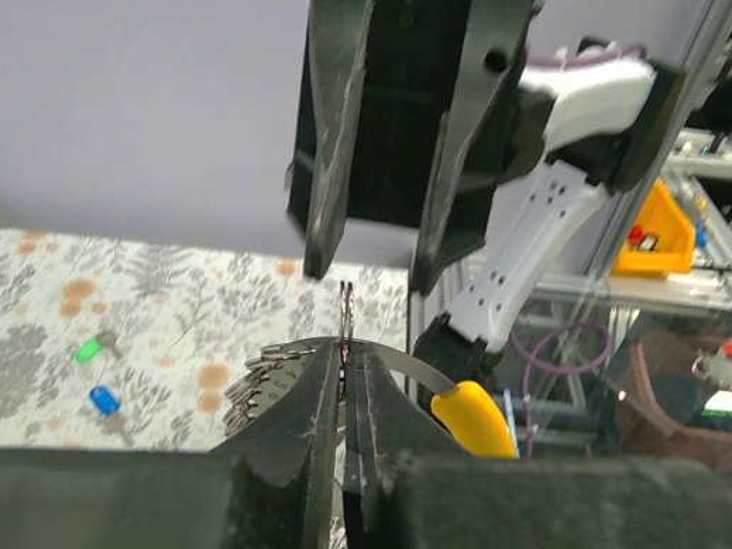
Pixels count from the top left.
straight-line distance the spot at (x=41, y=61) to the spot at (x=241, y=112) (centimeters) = 28.0
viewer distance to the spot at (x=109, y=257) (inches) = 33.1
